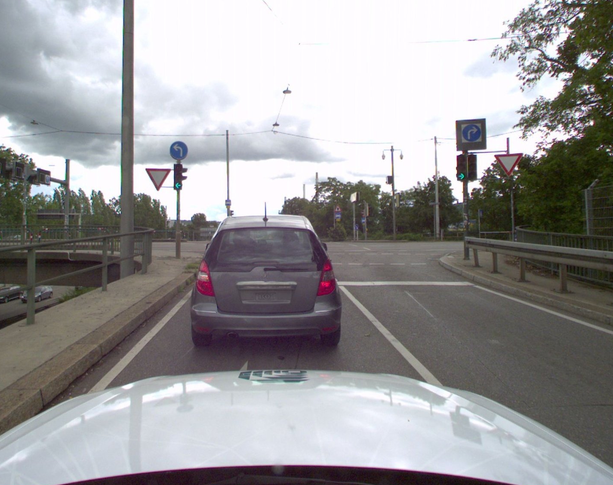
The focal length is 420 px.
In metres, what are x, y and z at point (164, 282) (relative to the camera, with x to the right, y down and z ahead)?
(-2.95, 0.81, 8.37)

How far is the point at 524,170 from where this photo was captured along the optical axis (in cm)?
1624

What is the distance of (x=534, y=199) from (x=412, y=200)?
43711mm

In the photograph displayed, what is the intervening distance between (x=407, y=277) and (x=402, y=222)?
4066cm

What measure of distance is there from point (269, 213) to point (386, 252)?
14040mm

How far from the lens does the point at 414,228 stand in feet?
169

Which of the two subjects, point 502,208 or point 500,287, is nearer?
point 500,287

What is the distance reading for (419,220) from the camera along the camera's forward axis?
51514mm

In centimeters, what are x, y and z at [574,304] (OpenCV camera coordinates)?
(416, 94, 711)

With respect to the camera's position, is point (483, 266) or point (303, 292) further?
point (483, 266)

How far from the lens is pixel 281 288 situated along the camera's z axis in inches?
181

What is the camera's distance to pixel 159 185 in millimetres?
13222

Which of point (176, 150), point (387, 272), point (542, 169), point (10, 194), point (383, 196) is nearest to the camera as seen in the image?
point (387, 272)

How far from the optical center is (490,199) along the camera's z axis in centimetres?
5214

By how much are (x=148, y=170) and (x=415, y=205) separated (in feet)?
149

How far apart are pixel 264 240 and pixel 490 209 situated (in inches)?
1985

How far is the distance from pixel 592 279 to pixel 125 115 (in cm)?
1079

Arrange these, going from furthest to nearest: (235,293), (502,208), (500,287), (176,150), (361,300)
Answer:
(502,208), (176,150), (500,287), (361,300), (235,293)

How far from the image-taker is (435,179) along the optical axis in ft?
162

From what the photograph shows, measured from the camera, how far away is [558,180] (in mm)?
13825

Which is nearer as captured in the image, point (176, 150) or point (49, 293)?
point (176, 150)

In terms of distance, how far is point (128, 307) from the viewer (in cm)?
607

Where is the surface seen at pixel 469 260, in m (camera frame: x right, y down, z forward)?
(5.04, 0.53, 13.80)
